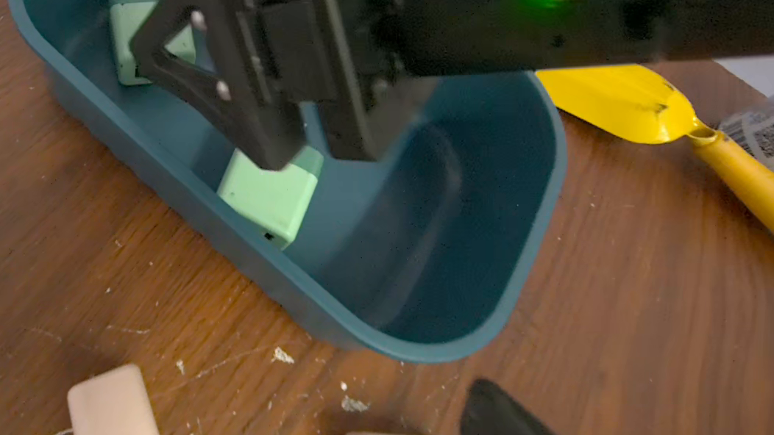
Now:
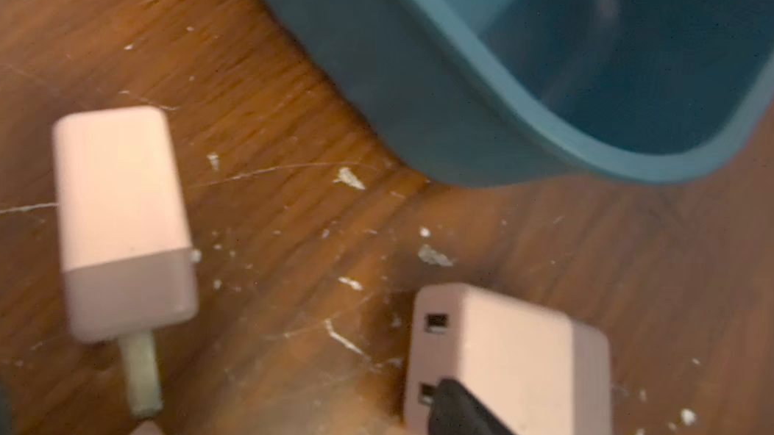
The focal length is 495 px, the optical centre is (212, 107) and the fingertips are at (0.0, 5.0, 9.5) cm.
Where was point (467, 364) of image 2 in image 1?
out of view
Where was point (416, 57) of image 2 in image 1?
[296, 291]
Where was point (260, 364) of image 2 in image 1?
out of view
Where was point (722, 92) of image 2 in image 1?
[505, 266]
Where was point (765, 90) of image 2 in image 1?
[523, 267]
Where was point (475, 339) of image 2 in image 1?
out of view
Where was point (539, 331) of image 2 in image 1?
out of view
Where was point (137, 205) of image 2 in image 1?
out of view
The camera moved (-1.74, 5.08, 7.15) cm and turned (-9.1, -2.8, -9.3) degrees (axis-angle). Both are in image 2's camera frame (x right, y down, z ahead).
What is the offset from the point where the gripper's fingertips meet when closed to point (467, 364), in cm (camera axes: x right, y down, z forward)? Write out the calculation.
In image 1: out of view, so can't triangulate
Depth ≈ 12.7 cm
Right of the camera ≈ 6.5 cm
Down from the camera ≈ 6.1 cm
From the fingertips = (right, down, depth) - fingertips = (6.5, 6.1, 12.7) - (0.0, 5.0, 9.5) = (6.5, 1.1, 3.2) cm
Would closing now pinch that exact spot? no
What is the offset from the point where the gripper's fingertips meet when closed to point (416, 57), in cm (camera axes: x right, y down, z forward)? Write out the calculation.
In image 1: (296, 291)
Lens distortion: small, but non-square pixels can throw off triangulation
Depth ≈ 12.4 cm
Right of the camera = (x - centre x) * depth / focal length = (416 - 212) * 12.4 / 495 = 5.1 cm
Down from the camera = (y - centre y) * depth / focal length = (57 - 107) * 12.4 / 495 = -1.3 cm
From the fingertips = (right, down, depth) - fingertips = (5.1, -1.3, 12.4) - (0.0, 5.0, 9.5) = (5.1, -6.3, 2.9) cm
Would closing now pinch that exact spot? no
